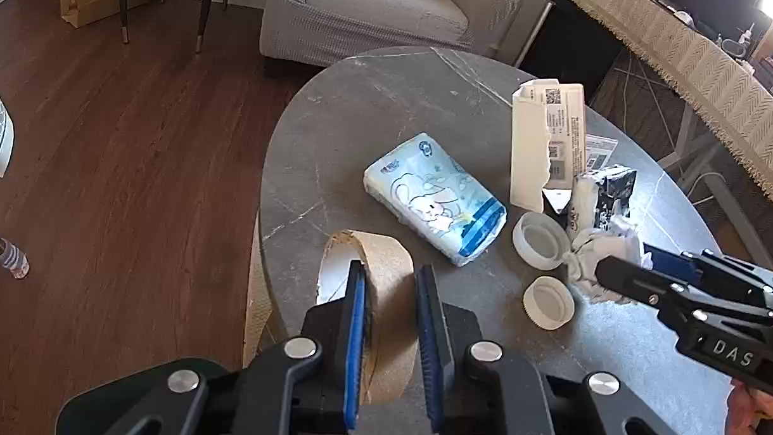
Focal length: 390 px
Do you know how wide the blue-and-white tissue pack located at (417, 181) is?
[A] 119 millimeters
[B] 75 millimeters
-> [B] 75 millimeters
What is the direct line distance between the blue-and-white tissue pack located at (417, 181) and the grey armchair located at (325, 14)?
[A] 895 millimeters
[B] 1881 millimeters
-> [A] 895 millimeters
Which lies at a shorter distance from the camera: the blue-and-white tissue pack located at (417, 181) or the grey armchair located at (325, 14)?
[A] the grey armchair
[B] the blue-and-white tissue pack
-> [B] the blue-and-white tissue pack
